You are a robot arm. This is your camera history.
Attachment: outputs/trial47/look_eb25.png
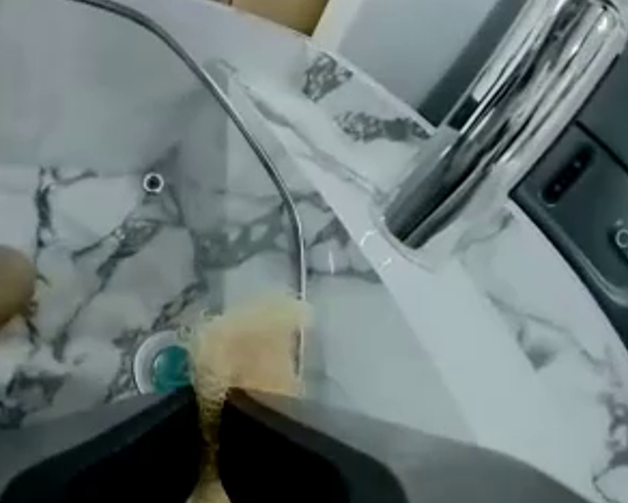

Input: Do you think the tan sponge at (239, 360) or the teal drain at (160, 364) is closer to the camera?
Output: The tan sponge
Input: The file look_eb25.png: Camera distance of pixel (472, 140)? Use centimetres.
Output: ~13.4 centimeters
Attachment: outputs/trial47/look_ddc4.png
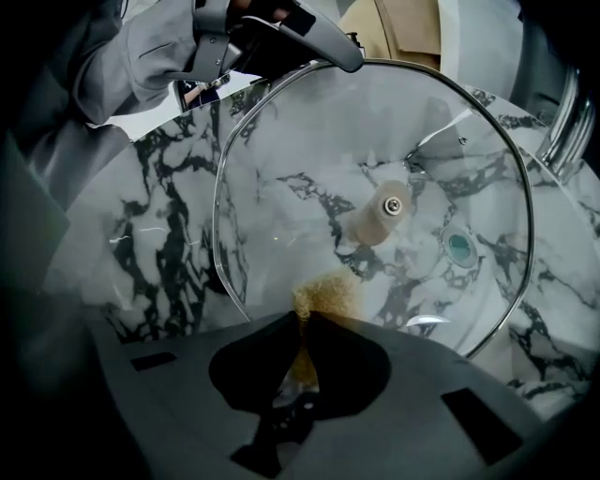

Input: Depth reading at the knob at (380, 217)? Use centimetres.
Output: ~10.8 centimeters
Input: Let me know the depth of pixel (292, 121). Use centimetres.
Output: ~18.0 centimeters
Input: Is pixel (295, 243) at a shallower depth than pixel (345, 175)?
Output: Yep
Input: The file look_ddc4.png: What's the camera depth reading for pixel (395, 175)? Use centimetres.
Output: ~21.0 centimeters
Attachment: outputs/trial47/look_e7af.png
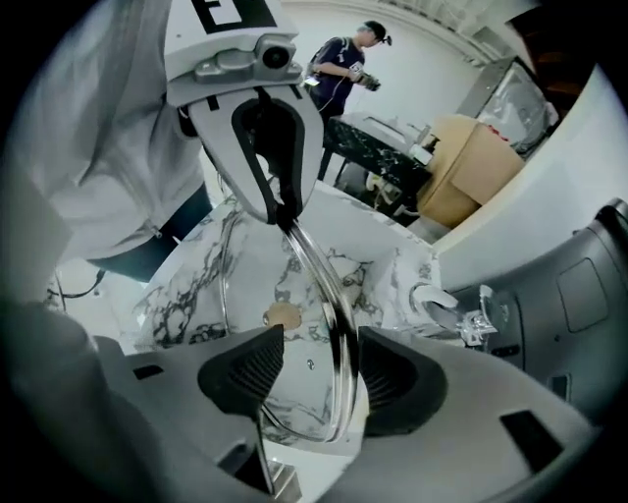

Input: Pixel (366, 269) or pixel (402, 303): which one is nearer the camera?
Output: Pixel (402, 303)
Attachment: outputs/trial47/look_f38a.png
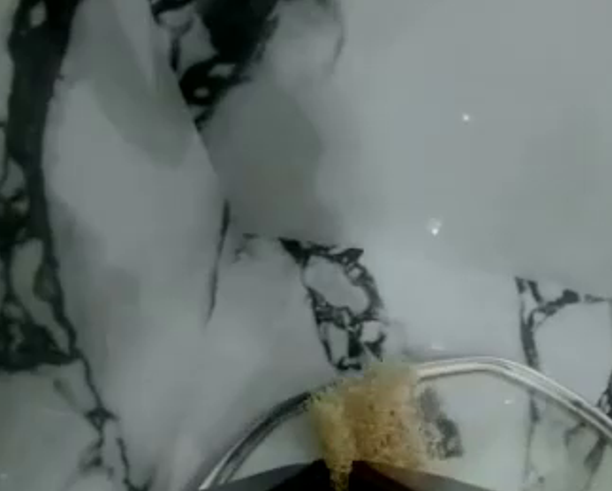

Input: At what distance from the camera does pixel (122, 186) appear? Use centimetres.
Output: ~10.0 centimeters
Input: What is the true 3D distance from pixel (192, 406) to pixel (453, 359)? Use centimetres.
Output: ~14.7 centimeters
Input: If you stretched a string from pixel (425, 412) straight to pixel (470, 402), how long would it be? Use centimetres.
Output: ~2.7 centimeters
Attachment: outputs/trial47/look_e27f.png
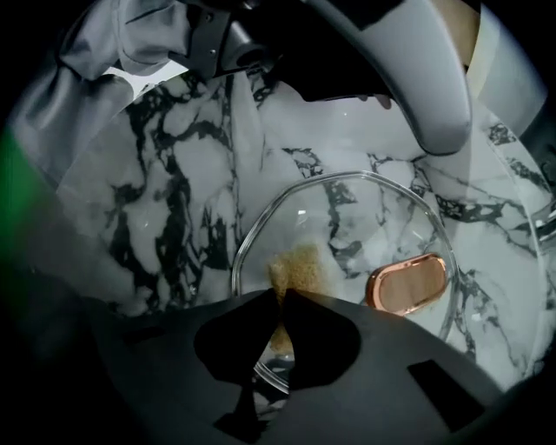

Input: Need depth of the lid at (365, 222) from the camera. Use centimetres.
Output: ~15.5 centimeters
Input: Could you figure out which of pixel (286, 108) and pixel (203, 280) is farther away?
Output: Pixel (286, 108)
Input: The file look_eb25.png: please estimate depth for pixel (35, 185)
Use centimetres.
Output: ~19.9 centimeters
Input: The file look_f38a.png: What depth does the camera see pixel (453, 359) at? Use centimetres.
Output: ~13.6 centimeters
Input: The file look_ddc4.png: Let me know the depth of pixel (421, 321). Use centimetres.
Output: ~10.2 centimeters
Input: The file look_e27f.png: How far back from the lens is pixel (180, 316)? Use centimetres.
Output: ~4.6 centimeters
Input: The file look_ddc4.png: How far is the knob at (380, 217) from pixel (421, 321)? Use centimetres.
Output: ~10.9 centimeters
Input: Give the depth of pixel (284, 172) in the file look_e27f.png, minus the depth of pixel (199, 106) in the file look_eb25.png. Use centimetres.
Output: -4.3 centimeters
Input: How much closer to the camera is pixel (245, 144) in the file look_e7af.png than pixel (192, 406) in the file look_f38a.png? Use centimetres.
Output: 5.7 centimeters
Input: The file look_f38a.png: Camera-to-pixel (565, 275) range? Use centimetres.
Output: ~14.9 centimeters
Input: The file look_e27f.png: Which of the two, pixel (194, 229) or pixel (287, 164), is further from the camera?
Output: Pixel (287, 164)
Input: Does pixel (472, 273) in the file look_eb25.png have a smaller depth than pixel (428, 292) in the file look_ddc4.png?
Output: Nope
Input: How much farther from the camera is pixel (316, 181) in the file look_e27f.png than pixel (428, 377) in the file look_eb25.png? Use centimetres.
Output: 7.0 centimeters
